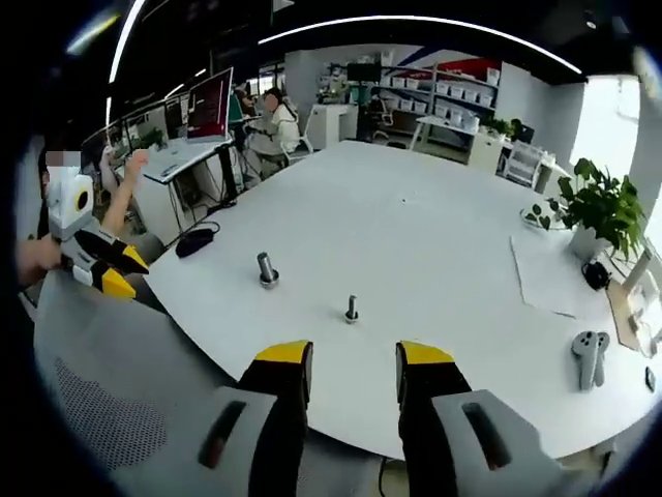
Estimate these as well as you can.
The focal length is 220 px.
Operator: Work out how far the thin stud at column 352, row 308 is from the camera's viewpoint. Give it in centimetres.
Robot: 31.9 centimetres
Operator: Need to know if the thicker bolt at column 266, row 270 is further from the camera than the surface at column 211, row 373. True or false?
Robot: true
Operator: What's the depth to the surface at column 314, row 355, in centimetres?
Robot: 28.7 centimetres
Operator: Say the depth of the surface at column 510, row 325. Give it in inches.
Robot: 11.9 inches
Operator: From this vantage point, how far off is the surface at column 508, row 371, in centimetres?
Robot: 23.6 centimetres
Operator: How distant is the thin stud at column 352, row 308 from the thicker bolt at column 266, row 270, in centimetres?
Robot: 15.9 centimetres
